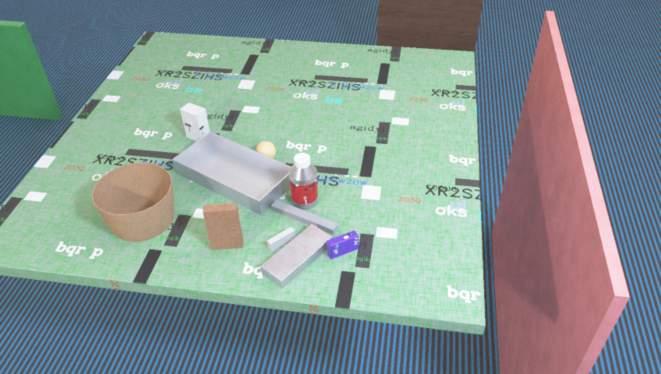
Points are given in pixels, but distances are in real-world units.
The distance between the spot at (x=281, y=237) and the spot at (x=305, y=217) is 7 centimetres.
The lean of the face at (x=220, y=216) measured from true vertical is 0°.
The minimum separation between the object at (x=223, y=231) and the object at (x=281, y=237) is 5 centimetres.
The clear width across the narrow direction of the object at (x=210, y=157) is 11 centimetres.
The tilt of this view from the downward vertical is 48°.
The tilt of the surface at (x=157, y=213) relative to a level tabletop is 83°.
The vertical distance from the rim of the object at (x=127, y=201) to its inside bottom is 8 centimetres.
